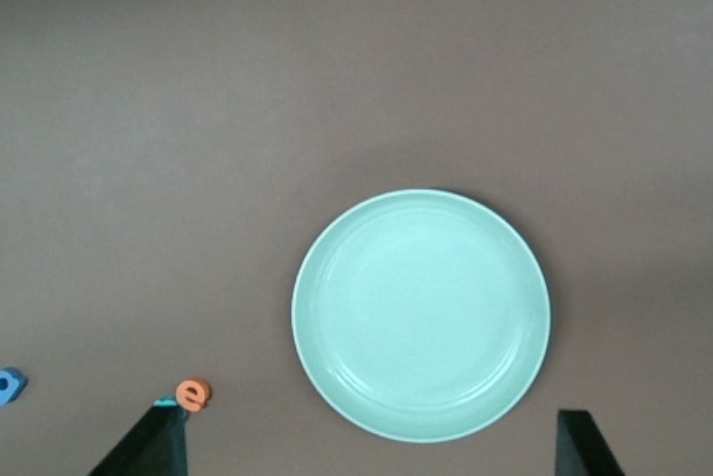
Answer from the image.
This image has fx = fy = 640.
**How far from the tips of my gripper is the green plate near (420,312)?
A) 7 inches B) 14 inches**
B

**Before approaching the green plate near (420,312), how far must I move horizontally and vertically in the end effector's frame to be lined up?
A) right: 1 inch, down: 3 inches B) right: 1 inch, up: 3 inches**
A

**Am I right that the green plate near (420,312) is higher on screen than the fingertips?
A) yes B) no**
A

